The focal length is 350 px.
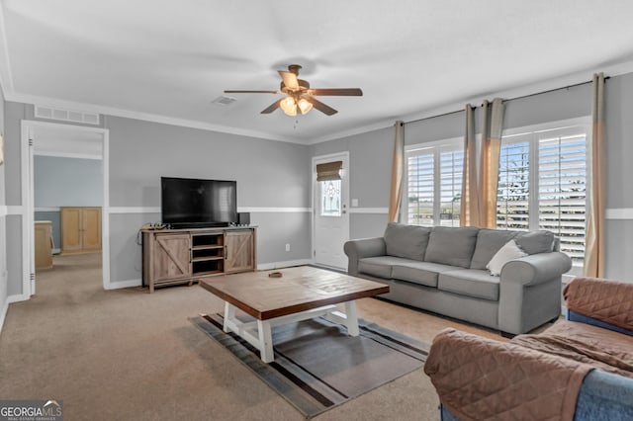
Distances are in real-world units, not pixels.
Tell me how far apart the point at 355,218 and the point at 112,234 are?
371 centimetres

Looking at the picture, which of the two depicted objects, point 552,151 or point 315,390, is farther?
point 552,151

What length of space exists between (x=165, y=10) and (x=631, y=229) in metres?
4.34

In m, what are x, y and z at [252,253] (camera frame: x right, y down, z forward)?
(-1.03, 0.69, 5.61)

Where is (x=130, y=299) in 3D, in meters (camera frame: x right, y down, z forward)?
(-2.30, 1.10, 4.28)

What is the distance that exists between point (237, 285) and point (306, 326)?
0.77 meters

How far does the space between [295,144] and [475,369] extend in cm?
608

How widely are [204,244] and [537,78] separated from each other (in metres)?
4.80

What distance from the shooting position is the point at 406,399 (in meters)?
2.07

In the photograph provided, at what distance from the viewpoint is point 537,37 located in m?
2.78

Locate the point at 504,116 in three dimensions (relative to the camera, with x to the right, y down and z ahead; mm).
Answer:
(2218, -1112, 4090)

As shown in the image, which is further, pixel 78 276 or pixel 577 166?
pixel 78 276

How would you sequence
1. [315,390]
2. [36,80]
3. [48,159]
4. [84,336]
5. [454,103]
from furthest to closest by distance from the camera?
[48,159] > [454,103] > [36,80] > [84,336] > [315,390]

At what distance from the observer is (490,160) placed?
413 cm

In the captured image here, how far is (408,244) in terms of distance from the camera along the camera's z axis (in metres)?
4.44

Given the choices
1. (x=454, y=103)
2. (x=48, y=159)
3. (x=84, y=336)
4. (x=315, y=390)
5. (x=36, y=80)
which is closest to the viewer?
(x=315, y=390)

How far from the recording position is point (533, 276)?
9.29 feet

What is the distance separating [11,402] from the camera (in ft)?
6.66

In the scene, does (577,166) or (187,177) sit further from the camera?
(187,177)

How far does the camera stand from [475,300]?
323 centimetres

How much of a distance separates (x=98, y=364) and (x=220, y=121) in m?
3.89

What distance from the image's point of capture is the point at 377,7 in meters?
2.38

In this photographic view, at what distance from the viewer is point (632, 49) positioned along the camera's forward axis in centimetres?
299
